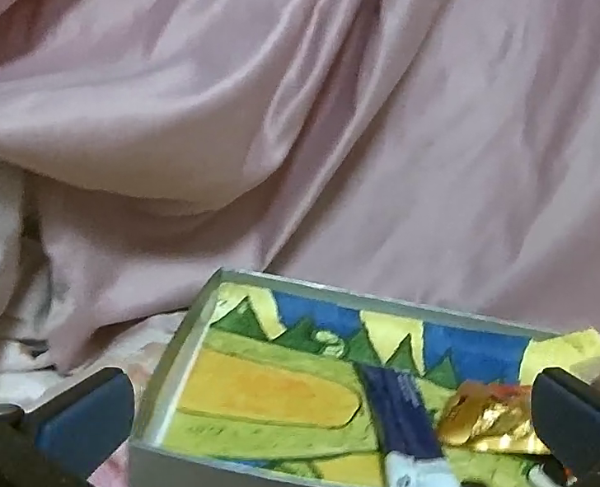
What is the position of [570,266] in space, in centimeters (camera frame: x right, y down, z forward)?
(26.8, 2.4, 57.0)

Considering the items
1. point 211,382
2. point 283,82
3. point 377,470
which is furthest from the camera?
point 283,82

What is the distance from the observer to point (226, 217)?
1.641 feet

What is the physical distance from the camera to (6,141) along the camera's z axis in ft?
1.03

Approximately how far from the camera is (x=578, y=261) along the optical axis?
0.57m

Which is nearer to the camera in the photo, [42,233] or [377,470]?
[377,470]

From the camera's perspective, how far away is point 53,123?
1.082ft

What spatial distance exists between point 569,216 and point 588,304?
0.11 metres

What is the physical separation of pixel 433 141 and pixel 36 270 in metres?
0.38

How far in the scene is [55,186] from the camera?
1.276 ft

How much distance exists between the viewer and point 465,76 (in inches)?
22.47

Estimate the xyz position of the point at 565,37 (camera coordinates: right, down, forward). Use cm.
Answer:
(25.5, -19.9, 53.2)

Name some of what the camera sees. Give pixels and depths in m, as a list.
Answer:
- gold foil packet (487,418): 0.362 m
- dark blue bar (402,416): 0.367 m
- shallow grey box (161,383): 0.329 m

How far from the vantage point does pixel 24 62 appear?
46.2cm

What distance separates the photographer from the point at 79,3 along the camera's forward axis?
460mm

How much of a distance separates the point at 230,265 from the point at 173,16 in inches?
8.23

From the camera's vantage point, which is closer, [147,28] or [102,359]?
[102,359]

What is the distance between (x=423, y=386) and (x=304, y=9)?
292 mm
